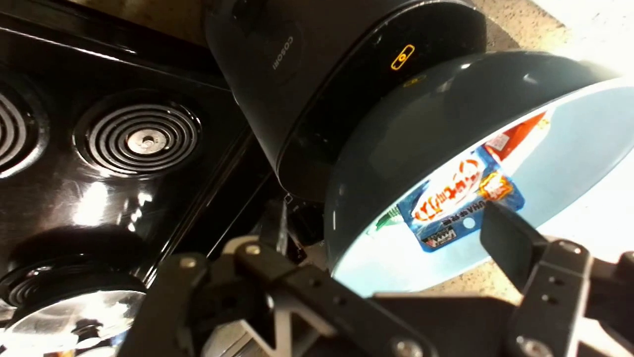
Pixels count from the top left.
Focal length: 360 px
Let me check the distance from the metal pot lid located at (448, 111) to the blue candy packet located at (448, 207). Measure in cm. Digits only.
8.6

